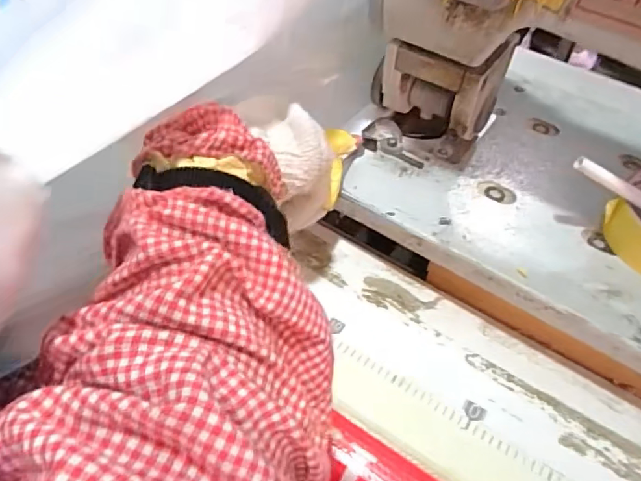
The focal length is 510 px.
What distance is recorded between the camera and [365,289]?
36.4 cm

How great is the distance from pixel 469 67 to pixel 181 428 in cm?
27.7

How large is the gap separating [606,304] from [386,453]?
158mm

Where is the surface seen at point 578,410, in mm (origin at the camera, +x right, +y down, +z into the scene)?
(160, 105, 314)

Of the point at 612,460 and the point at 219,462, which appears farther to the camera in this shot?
the point at 612,460

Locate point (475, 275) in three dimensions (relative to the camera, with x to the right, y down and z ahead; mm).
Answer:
(99, 22, 323)

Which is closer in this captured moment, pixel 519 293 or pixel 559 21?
pixel 559 21

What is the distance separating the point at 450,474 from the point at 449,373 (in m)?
0.062

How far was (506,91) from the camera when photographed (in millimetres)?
450

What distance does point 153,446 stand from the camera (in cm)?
14.0

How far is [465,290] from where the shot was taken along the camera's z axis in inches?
14.25

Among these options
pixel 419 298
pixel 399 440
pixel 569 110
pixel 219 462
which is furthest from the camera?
pixel 569 110

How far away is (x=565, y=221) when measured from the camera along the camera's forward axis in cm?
34.6

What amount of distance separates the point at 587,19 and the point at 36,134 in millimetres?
258

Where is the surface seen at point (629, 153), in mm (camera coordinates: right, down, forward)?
(247, -69, 397)

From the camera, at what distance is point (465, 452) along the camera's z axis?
0.293 metres

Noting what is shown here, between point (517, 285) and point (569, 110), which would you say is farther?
point (569, 110)

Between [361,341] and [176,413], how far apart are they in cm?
21.7

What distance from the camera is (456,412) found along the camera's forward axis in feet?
1.014

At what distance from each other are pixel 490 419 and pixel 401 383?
5.7 centimetres

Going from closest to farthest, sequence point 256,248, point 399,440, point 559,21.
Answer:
point 256,248 < point 559,21 < point 399,440

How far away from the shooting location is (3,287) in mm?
136

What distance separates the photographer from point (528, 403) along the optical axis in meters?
0.316
